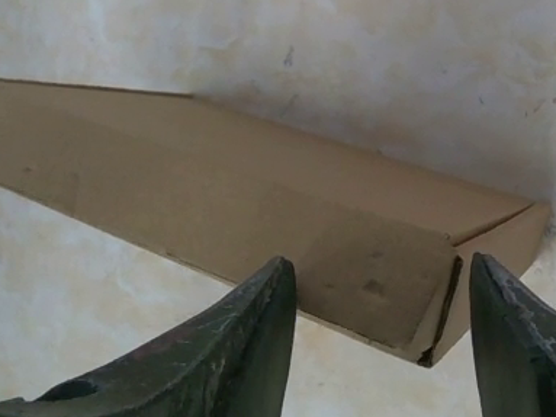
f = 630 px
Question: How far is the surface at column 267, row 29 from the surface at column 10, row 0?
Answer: ~0.194 m.

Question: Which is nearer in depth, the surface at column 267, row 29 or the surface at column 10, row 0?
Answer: The surface at column 267, row 29.

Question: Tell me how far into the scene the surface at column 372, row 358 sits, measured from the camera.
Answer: ~0.314 m.

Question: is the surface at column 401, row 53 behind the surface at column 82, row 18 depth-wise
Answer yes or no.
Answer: No.

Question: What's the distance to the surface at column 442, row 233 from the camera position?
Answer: ~0.152 m.

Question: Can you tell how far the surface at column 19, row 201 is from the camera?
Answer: ~0.443 m.

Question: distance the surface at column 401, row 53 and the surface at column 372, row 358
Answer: ~0.150 m.

